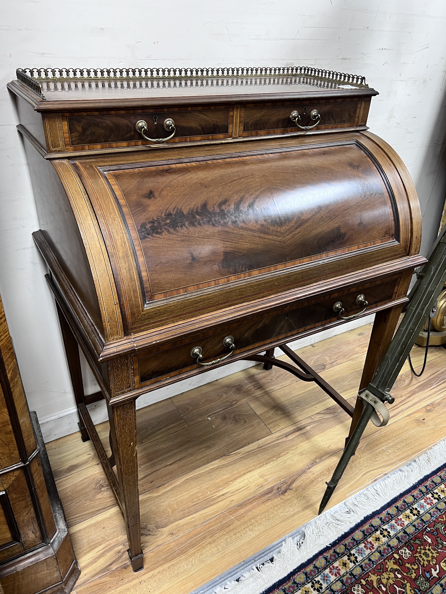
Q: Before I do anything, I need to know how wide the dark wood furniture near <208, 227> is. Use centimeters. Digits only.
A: 93.1
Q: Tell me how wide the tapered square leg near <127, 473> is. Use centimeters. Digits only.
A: 4.8
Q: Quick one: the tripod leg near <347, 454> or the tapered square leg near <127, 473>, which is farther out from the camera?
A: tripod leg
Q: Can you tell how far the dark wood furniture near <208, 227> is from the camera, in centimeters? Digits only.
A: 146.4
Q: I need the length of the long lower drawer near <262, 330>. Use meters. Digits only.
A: 0.720
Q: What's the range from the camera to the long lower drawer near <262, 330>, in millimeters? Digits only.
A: 1601
